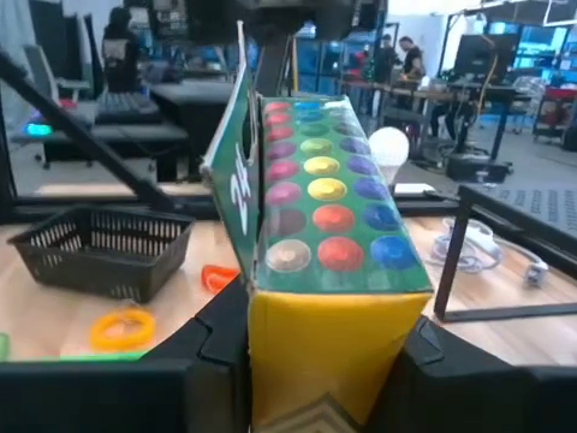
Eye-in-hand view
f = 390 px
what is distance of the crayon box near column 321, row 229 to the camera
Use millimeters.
about 65 millimeters
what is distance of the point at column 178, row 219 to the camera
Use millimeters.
about 436 millimeters
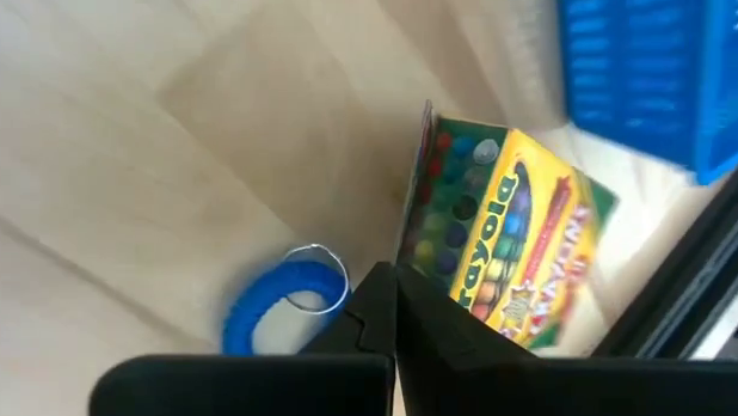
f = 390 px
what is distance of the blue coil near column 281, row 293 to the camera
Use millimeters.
about 128 millimeters
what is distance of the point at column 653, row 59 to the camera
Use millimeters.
about 124 millimeters
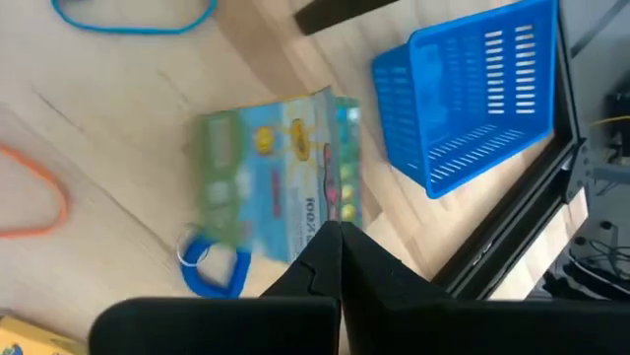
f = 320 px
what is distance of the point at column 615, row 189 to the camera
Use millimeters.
about 2339 millimeters
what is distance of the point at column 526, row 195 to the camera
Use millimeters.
about 354 millimeters
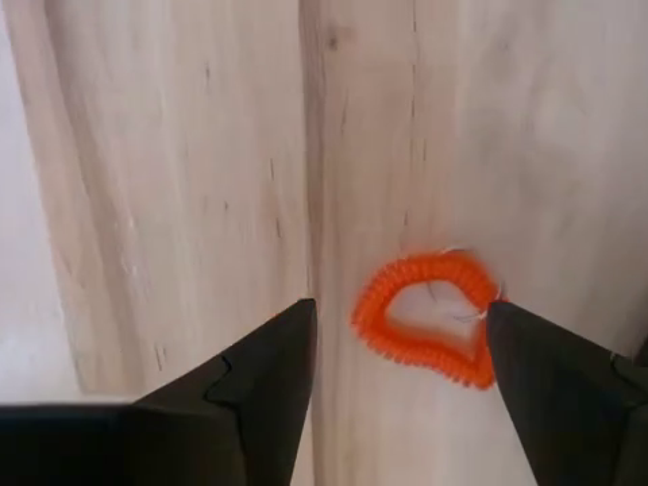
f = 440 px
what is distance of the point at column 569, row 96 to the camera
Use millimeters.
about 126 millimeters
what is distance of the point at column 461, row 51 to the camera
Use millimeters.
about 128 millimeters
